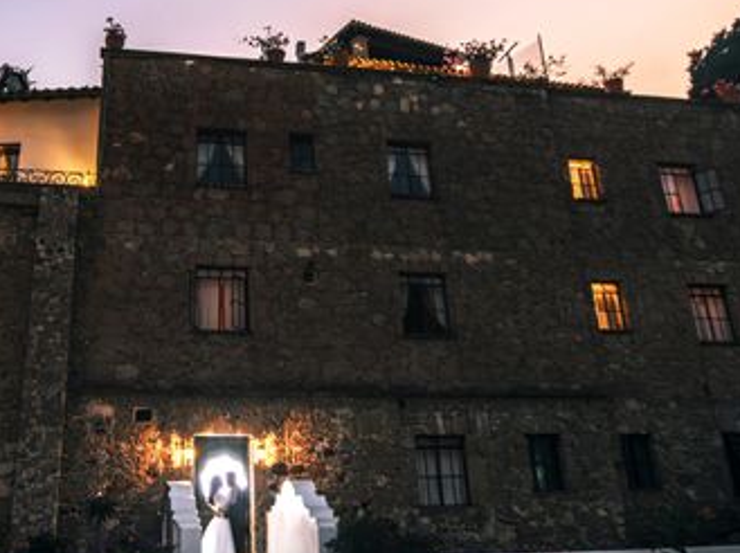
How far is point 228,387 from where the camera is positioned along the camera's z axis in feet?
50.3

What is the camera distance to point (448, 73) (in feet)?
64.2

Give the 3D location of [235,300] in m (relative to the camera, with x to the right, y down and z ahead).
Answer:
(-3.14, 0.52, 16.09)

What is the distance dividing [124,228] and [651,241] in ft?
44.9

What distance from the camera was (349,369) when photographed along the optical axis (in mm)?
16430

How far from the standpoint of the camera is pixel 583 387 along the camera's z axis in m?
18.4

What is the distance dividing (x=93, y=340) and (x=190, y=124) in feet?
18.4

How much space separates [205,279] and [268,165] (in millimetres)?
3228

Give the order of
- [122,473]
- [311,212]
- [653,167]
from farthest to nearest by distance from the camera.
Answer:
[653,167] → [311,212] → [122,473]

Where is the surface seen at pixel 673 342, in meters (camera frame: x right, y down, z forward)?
(7.39, 1.50, 19.66)

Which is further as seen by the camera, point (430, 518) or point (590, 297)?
point (590, 297)

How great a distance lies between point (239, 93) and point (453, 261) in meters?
6.74

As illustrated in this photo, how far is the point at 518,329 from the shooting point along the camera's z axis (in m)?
18.2

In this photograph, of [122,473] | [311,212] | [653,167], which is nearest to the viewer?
[122,473]

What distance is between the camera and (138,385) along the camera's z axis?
14729 millimetres

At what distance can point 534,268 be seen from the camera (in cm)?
1872

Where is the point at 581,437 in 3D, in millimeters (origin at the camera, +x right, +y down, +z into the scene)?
(4673, 3566, 18003)

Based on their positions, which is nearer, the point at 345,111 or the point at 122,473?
the point at 122,473

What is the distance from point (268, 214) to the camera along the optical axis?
16.6 metres

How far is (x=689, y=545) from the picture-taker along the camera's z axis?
15.5 m

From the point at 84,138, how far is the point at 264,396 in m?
9.12

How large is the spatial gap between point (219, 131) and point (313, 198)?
9.42 ft

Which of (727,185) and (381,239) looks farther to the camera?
(727,185)
